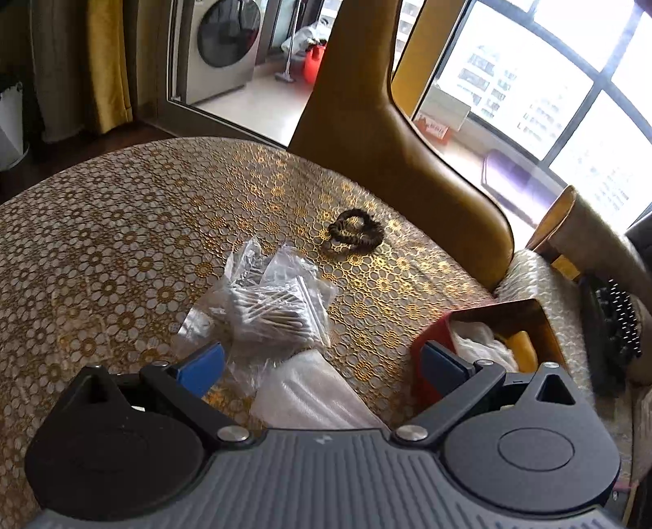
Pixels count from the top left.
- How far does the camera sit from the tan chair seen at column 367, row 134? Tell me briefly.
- Estimated at 60.7 cm.
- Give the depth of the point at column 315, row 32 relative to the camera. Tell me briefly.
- Roughly 179.9 cm from the viewpoint.
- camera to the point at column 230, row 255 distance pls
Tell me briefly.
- Approximately 28.7 cm.
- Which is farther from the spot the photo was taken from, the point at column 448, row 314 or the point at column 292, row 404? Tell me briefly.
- It would be the point at column 448, row 314.
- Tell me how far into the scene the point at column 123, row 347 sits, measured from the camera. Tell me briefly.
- Somewhere near 22.4 cm.
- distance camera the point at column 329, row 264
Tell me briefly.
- That's 33.6 cm.
